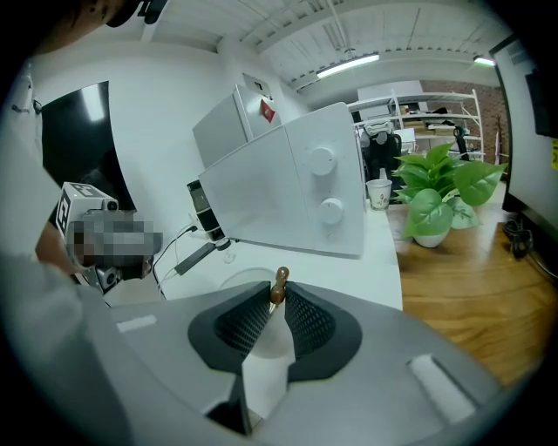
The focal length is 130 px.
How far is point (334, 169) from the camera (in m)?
0.174
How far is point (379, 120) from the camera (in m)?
0.954
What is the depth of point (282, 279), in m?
0.108
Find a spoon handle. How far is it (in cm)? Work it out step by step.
Position in the image: (280, 280)
Edges: (275, 306), (282, 266)
Size in the image = √((282 - 275)² + (306 - 266)²) = 41 px
Physical size ≈ 3.5 cm
Distance = focal length · physical size / size in the image = 130 · 3.5 / 41 = 11.1 cm
